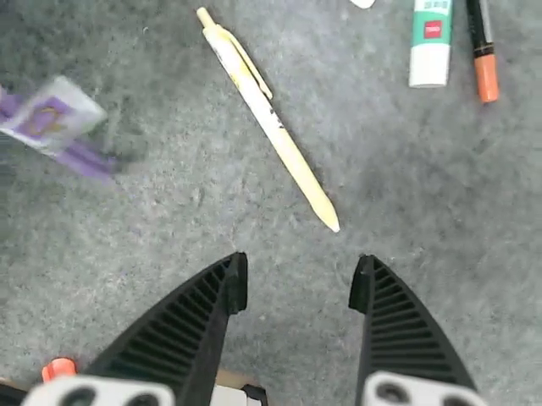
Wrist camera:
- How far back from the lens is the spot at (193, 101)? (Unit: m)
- About 0.216 m
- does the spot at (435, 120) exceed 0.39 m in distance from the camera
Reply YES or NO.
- NO
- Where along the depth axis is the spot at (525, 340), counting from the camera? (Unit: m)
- About 0.250 m
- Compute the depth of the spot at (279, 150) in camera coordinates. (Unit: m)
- About 0.217 m
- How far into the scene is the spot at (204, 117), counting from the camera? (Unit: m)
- About 0.217 m
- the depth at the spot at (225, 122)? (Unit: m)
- About 0.219 m
